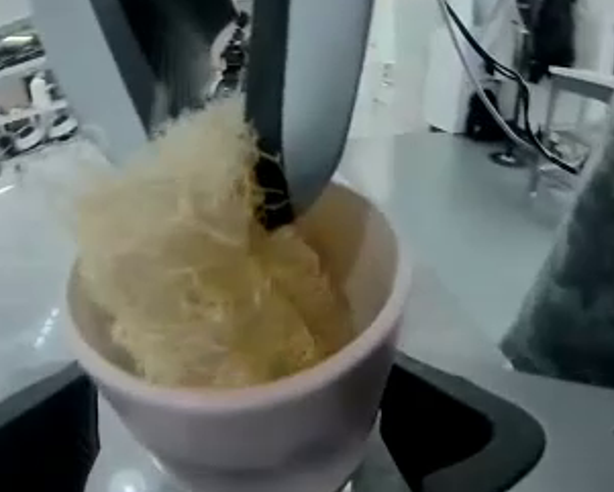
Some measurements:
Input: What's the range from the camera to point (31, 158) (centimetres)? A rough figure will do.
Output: 204
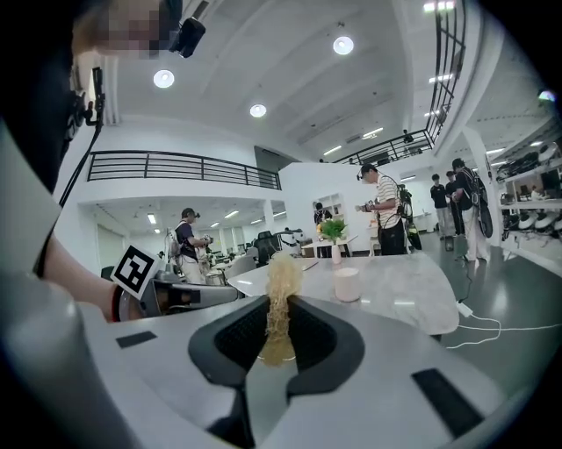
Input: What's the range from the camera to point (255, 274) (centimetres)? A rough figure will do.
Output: 91
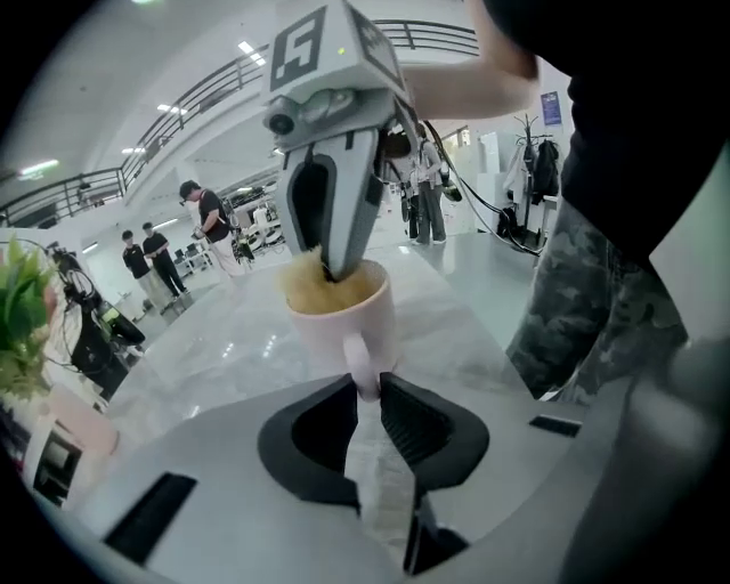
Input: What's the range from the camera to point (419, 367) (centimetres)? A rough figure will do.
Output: 15
